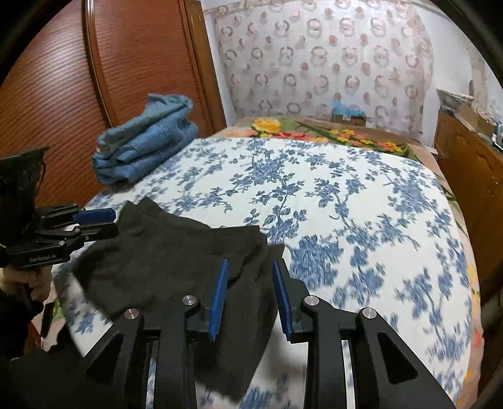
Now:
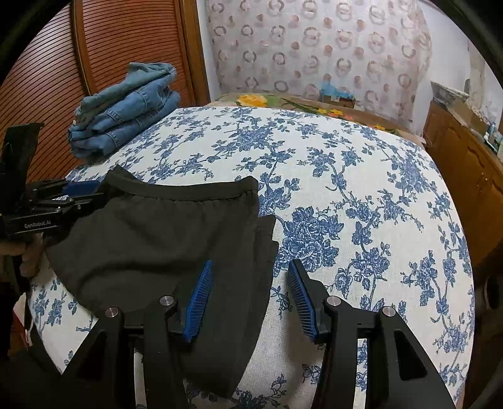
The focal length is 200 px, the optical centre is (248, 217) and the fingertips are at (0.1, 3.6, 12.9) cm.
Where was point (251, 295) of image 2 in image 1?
[262, 317]
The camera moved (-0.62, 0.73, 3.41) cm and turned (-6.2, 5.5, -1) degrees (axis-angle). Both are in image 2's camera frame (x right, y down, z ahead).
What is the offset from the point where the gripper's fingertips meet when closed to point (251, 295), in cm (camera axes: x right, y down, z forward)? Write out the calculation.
Match in image 1: (262, 317)
Lens distortion: too large to triangulate
Estimated depth ≈ 12.3 cm
Right of the camera ≈ 0.2 cm
Down from the camera ≈ 5.1 cm
From the fingertips = (right, down, depth) - fingertips = (0.2, 5.1, 12.3) - (0.1, 3.6, 12.9) = (0.1, 1.5, -0.6) cm
If I closed now, would that point be between the fingertips? maybe
